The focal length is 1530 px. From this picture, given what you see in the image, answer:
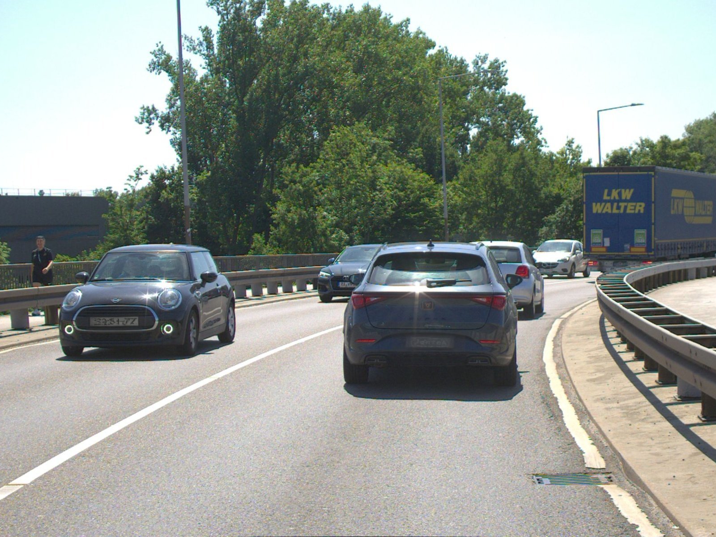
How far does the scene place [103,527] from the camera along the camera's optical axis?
8067 millimetres

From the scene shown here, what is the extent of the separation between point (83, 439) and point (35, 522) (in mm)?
3430

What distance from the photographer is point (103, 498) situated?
8950 millimetres

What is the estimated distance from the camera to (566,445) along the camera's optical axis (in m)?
11.2

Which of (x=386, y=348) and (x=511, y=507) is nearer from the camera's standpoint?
(x=511, y=507)

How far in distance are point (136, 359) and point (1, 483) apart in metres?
9.34

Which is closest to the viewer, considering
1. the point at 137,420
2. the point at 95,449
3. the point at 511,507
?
the point at 511,507

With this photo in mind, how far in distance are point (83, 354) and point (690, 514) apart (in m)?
12.9

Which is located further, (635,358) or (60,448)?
(635,358)

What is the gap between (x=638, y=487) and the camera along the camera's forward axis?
9.34 metres

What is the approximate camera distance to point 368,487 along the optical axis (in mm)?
9242

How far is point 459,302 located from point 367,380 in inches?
53.8

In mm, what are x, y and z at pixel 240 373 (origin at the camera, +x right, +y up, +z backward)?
(-1298, -1150, -16893)

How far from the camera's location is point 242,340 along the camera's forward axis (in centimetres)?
2228

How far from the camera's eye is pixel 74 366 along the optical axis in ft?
59.1

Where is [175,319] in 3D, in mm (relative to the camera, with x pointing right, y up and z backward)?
(-2309, -636, -19360)

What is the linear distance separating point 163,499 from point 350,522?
4.16 feet

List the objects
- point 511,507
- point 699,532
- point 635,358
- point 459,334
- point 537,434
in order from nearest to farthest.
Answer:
point 699,532, point 511,507, point 537,434, point 459,334, point 635,358

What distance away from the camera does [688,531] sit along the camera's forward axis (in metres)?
7.76

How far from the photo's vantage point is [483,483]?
952cm

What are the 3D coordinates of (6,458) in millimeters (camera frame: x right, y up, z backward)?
(-2429, -1303, -10584)

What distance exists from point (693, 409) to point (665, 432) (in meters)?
1.06

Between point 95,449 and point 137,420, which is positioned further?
point 137,420
